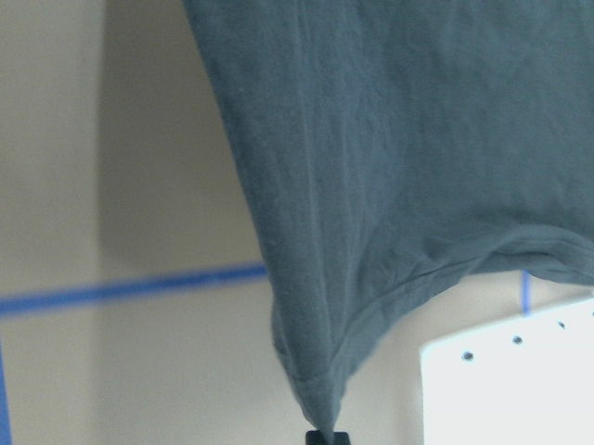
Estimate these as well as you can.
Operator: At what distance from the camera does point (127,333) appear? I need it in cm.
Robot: 25.4 centimeters
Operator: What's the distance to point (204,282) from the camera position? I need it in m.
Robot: 0.273 meters
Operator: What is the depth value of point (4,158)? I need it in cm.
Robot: 21.3 centimeters
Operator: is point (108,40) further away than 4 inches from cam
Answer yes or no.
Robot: yes
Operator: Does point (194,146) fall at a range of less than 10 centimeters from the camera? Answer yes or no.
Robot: no
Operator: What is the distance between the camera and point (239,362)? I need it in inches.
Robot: 11.4 inches
